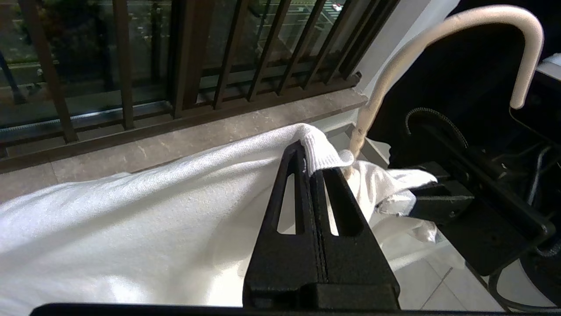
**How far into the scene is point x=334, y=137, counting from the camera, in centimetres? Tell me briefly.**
Depth: 145.1 centimeters.

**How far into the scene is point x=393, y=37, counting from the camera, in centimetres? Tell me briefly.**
Depth: 112.6 centimeters.

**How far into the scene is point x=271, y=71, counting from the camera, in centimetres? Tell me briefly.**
Depth: 95.3 centimeters.

